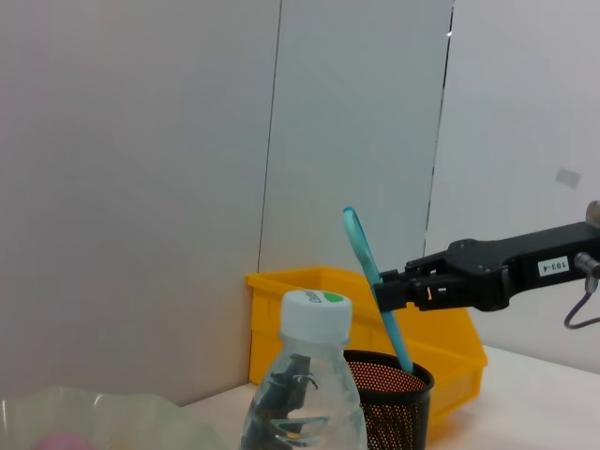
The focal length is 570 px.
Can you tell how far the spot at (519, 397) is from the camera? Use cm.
66.8 cm
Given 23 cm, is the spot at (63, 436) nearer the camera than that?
Nope
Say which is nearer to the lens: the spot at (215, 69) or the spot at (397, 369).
The spot at (397, 369)
